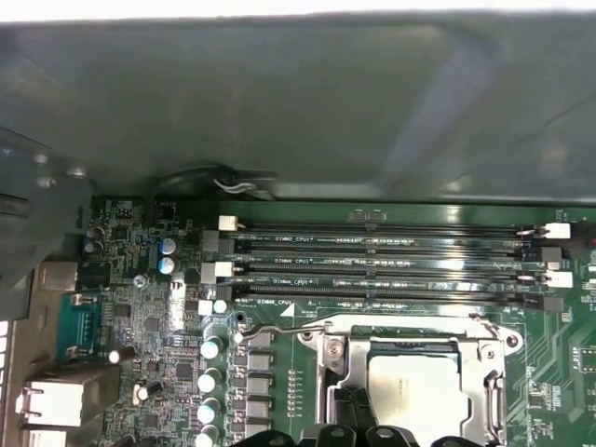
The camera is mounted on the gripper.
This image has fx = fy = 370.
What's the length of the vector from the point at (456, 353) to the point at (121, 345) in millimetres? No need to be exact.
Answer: 157
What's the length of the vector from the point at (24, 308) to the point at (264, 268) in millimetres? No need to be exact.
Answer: 101
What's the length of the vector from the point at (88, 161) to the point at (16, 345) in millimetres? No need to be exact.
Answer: 83
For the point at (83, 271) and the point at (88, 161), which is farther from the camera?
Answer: point at (83, 271)
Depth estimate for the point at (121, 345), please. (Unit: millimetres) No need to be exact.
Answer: 178
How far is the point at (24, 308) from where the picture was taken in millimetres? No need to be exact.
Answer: 150
